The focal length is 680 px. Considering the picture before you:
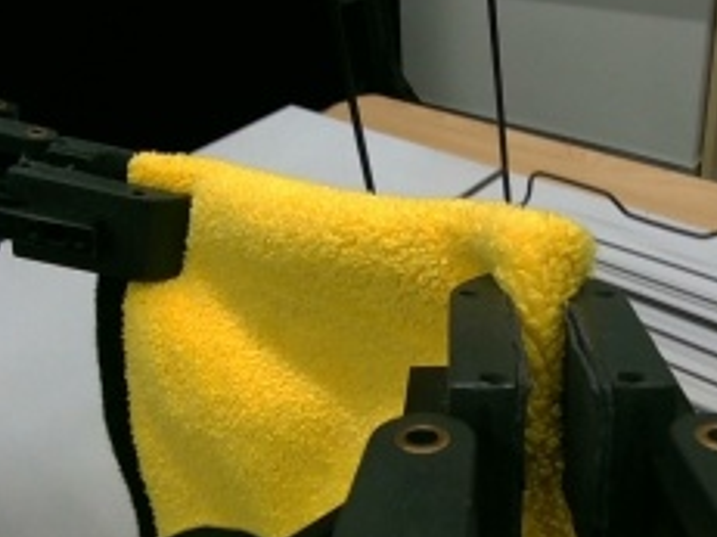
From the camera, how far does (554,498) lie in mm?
89

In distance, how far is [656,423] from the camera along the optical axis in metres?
0.069

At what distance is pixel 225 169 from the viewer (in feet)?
0.578

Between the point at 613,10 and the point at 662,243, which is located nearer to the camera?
the point at 662,243

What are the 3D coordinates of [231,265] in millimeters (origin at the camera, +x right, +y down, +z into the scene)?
(-29, -1, 166)

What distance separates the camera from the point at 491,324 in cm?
8.7

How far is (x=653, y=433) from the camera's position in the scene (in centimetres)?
6.9

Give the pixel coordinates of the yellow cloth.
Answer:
(296, 349)

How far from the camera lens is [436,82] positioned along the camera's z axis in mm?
1847

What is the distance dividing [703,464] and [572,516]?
27 mm

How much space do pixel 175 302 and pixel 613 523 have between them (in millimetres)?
129

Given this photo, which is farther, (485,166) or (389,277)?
(485,166)

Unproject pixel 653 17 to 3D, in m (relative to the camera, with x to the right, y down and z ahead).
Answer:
(0.635, -0.546, 1.385)

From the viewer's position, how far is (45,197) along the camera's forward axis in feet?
0.568

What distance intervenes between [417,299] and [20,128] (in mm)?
134

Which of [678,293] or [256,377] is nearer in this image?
[256,377]

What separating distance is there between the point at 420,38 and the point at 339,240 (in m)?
1.785

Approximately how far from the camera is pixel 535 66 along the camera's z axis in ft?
5.491
